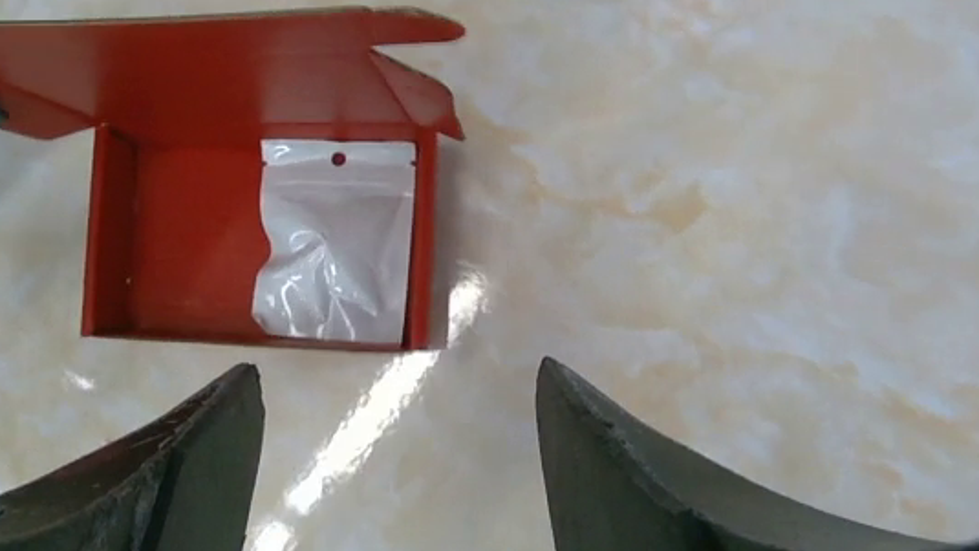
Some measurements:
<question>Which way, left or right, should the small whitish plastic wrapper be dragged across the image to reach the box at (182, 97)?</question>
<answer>left</answer>
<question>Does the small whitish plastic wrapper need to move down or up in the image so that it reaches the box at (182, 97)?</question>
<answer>up</answer>
